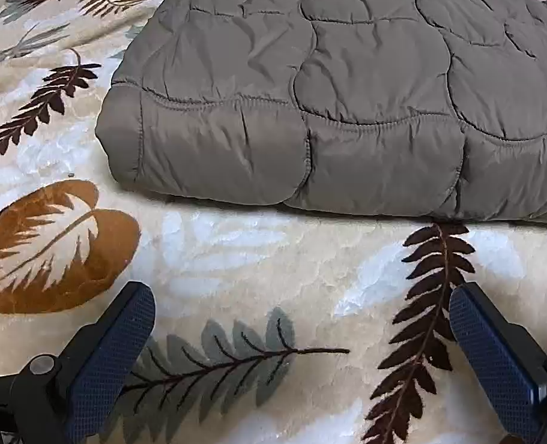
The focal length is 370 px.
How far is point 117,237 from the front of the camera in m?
0.25

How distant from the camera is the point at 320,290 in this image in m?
0.23

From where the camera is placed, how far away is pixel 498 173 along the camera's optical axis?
0.665 ft

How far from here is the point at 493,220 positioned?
0.887ft

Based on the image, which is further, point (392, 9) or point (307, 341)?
point (392, 9)

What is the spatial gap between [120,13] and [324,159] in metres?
0.37

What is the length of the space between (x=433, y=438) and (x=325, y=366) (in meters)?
0.08

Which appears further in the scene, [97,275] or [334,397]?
[97,275]

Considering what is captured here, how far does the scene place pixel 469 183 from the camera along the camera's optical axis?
211 mm

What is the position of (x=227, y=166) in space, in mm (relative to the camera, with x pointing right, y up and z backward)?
(-26, 31, -204)

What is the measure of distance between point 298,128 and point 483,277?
0.575ft

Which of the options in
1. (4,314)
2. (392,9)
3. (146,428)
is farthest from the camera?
(392,9)

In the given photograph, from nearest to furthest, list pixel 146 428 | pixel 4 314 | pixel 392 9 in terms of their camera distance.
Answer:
pixel 146 428, pixel 4 314, pixel 392 9

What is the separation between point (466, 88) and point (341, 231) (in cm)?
13.0

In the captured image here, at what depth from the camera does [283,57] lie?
212 mm

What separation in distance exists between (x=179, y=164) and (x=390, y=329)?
0.529 feet

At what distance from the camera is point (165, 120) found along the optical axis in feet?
0.64

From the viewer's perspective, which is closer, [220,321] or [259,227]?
[220,321]

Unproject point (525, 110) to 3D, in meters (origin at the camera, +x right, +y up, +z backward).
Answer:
(0.167, 0.071, -0.196)

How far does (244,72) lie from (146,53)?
0.07 metres

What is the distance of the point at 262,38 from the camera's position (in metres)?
0.22

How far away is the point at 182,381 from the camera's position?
193 millimetres

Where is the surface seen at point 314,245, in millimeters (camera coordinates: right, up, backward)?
(28, -16, -251)
